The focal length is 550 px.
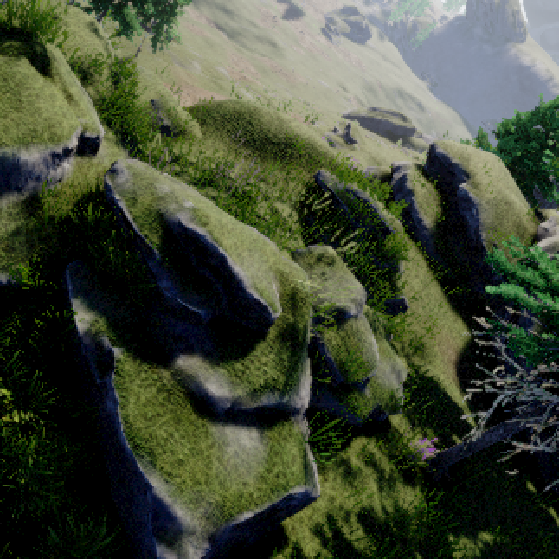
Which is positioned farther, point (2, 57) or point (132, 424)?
point (2, 57)

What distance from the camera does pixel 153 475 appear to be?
6.60 metres

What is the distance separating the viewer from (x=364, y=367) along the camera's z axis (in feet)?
38.2

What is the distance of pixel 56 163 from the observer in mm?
8377

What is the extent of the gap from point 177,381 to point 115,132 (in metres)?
6.26

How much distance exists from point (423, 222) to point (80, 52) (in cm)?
1364

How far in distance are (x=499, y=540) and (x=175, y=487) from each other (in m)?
8.02

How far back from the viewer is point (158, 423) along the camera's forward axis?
278 inches

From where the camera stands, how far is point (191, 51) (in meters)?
61.4

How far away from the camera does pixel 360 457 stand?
11.3 m

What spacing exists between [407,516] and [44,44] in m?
10.5

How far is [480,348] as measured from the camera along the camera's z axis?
19.0m

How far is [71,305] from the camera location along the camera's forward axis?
24.7 feet

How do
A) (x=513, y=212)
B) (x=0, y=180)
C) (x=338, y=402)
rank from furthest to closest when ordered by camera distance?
(x=513, y=212), (x=338, y=402), (x=0, y=180)

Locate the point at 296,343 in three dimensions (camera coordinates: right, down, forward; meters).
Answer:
(0.20, 1.03, 8.97)

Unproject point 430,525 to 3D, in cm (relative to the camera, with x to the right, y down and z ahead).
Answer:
(266, 456, 1079)

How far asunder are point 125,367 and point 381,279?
957 centimetres

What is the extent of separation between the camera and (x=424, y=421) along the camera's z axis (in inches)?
543

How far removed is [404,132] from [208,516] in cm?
7758

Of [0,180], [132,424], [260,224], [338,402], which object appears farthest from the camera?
[260,224]

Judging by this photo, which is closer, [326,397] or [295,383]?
[295,383]

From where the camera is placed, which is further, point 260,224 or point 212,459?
point 260,224

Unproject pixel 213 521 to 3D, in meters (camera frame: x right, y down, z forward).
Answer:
(-0.86, 3.08, 6.88)
